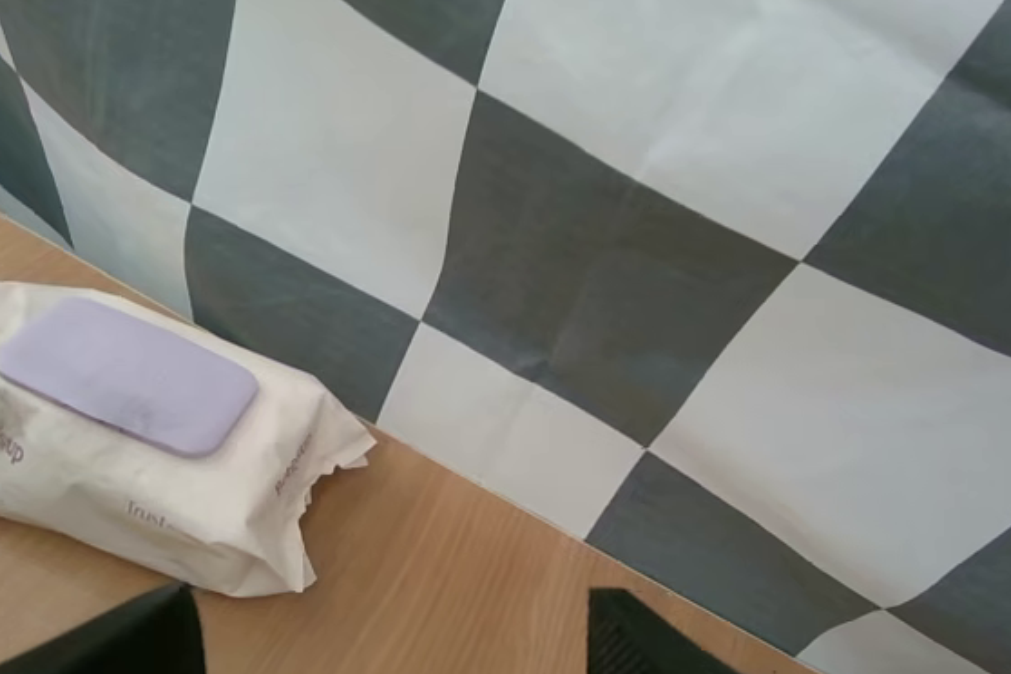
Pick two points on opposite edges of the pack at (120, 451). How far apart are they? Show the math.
Actual size ≈ 12.5 cm
Edge pixels: (90, 544), (166, 317)
Size in pixels = √((166 − 90)² + (544 − 317)²) = 239 px
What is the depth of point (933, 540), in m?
0.351
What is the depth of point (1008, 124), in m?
0.234
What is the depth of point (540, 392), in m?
0.422
